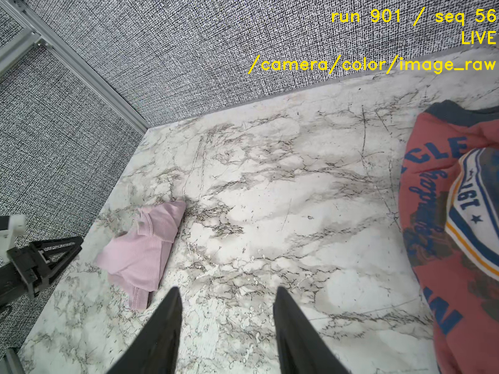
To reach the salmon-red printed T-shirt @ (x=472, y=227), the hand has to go right.
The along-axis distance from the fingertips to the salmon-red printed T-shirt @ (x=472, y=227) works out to 8 centimeters.
